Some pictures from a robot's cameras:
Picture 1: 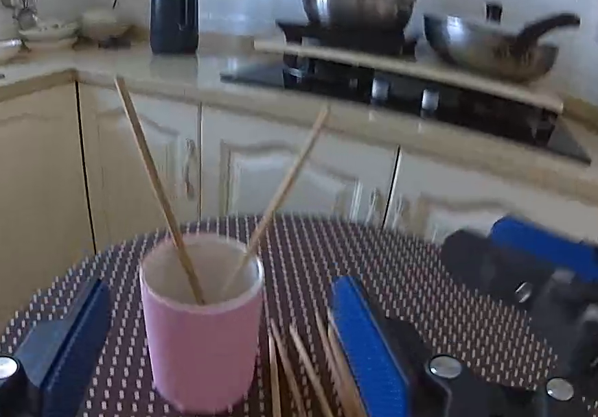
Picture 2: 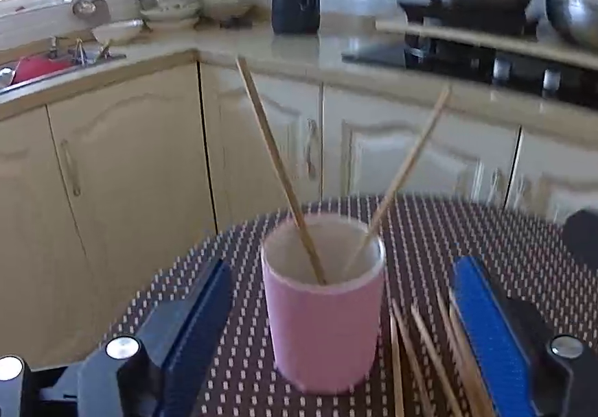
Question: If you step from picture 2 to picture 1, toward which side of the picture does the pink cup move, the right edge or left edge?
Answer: left edge

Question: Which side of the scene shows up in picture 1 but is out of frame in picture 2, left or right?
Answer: right

